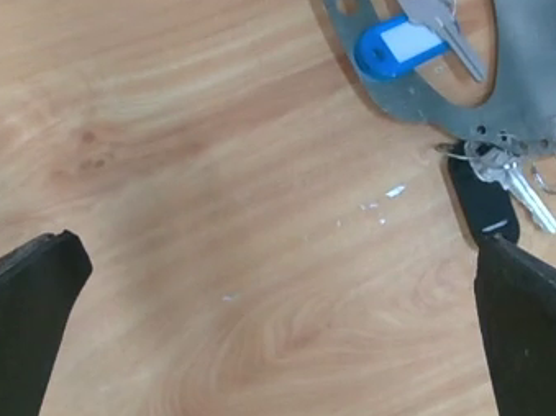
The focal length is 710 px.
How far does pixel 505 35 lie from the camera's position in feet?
0.956

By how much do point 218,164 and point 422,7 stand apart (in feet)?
0.344

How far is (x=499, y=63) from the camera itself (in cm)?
29.1

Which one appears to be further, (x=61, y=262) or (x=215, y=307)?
(x=215, y=307)

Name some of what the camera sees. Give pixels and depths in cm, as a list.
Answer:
- dark-headed key (476,203): 28.9 cm
- blue-headed key (394,46): 27.8 cm

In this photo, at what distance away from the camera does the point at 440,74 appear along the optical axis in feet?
0.959

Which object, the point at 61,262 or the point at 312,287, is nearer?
the point at 61,262

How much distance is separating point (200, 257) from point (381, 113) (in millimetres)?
94

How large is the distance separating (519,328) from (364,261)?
16.5cm

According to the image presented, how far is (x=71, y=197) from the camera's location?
0.915ft

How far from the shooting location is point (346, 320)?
0.949 ft

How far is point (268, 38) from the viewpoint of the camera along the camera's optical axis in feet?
0.937

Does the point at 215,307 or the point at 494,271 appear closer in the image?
the point at 494,271

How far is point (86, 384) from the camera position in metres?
0.280

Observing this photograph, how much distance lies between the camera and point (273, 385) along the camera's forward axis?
287mm

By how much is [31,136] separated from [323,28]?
12.5cm

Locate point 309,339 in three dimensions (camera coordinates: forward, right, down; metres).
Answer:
(0.288, 0.012, 0.053)

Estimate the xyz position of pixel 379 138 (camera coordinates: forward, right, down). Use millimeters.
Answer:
(290, 41, -29)
